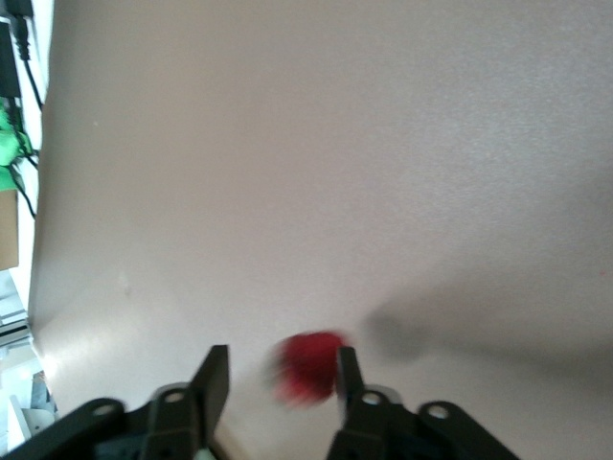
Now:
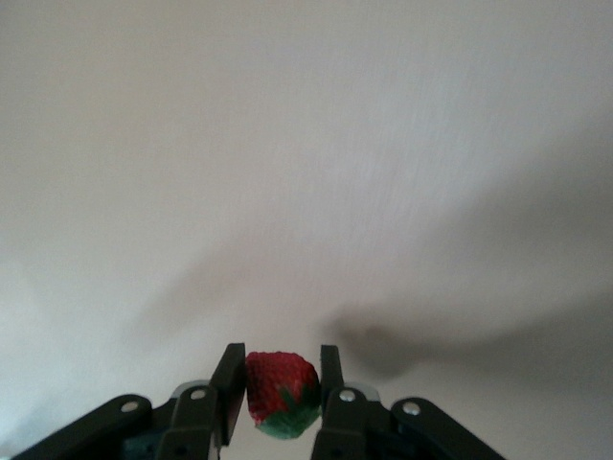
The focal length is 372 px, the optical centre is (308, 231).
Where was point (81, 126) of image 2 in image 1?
[182, 93]
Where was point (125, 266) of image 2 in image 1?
[234, 224]
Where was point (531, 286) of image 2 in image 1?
out of view
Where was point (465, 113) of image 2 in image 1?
out of view
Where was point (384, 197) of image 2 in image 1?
[531, 63]
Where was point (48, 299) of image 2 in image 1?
[169, 271]
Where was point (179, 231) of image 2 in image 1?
[283, 173]
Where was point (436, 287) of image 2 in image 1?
out of view
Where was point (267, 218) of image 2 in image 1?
[378, 132]
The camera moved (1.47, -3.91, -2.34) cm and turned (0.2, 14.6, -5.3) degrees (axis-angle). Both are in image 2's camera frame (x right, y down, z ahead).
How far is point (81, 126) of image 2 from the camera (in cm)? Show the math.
Match in image 1: (182, 93)
Lens distortion: small
Without the rotation = (182, 93) rotated by (-0.2, -14.6, 5.3) degrees = (80, 60)
Parallax in y = 60 - 126 = -66 px
Pixels from centre = 60 - 231 = -171 px
Depth = (focal length * move down - pixels from centre * move ahead) / parallax = (372 * (-3.91) - (-171) * (-2.34)) / (-66) = (-1454.52 - 400.14) / (-66) = -1854.66 / (-66) = 28.1 cm
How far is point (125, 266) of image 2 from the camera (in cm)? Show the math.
Match in image 1: (234, 224)
Lens distortion: small
Without the rotation = (234, 224) rotated by (-0.2, -14.6, 5.3) degrees = (129, 213)
Parallax in y = 213 - 266 = -53 px
Pixels from centre = 213 - 231 = -18 px
Depth = (focal length * move down - pixels from centre * move ahead) / parallax = (372 * (-3.91) - (-18) * (-2.34)) / (-53) = (-1454.52 - 42.12) / (-53) = -1496.64 / (-53) = 28.2 cm
